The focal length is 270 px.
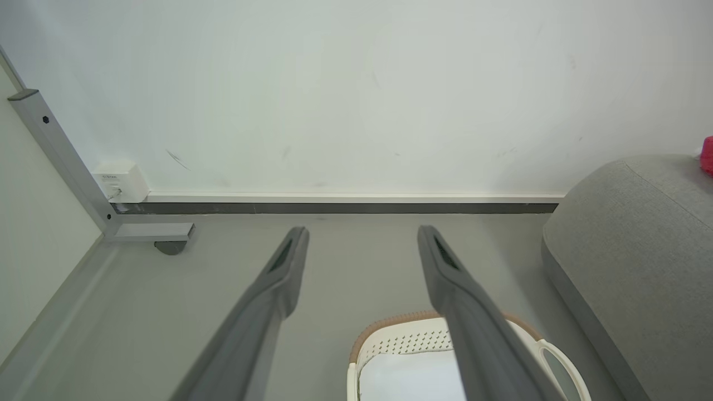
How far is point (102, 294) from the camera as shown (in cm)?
55.8

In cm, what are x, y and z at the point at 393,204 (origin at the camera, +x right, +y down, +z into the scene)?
(10.5, -2.7, 79.5)

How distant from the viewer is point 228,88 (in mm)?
555

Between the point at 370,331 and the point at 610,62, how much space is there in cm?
75.7

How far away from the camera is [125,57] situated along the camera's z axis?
19.75 inches

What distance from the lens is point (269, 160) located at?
2.206 feet

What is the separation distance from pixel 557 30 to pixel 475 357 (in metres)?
0.72

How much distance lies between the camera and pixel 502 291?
24.86 inches

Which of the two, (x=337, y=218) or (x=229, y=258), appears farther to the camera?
(x=337, y=218)

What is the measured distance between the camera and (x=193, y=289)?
0.59 metres

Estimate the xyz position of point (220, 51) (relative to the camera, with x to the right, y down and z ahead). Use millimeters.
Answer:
(-264, -313, 511)

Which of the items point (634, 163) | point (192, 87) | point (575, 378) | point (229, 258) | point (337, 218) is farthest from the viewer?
point (337, 218)

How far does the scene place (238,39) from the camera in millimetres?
502

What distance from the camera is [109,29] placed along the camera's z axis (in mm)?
470

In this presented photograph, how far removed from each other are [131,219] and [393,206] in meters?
0.71

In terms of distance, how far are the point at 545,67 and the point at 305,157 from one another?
22.54 inches

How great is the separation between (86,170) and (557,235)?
97.2cm

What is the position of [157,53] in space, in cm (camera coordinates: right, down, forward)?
(-38.5, -31.0, 50.3)

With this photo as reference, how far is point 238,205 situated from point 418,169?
500 mm

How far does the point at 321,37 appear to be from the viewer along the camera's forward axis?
1.668ft

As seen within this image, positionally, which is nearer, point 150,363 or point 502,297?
point 150,363

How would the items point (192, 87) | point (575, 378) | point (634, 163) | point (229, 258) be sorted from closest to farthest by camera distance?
point (575, 378) → point (634, 163) → point (192, 87) → point (229, 258)
